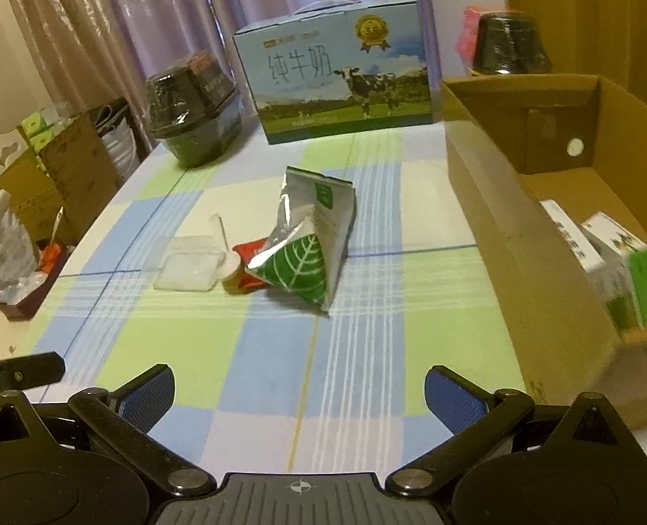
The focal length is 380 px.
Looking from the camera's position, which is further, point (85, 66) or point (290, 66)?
point (85, 66)

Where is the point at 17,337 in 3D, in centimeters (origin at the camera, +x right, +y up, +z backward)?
(-87.5, -20.8, -82.7)

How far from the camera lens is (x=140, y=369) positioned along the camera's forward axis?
32.6 centimetres

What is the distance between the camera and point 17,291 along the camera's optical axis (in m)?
0.886

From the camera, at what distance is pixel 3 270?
891 millimetres

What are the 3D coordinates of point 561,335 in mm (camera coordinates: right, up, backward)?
(127, -37, -173)

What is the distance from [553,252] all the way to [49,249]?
4.201 feet

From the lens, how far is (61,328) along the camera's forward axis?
39.5cm

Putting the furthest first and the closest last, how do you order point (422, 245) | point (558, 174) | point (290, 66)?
point (290, 66) → point (558, 174) → point (422, 245)

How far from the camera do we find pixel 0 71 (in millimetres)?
1217

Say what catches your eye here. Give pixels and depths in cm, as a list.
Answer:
- cardboard box [532,250]: 20.6 cm

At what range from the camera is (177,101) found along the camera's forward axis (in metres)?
0.530

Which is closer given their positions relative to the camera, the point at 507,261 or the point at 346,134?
the point at 507,261

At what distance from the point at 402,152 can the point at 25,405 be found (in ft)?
1.714

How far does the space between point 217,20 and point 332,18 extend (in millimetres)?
1084

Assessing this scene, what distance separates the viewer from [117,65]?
52.99 inches

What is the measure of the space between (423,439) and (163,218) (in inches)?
17.97

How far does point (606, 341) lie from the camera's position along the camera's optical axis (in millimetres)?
125
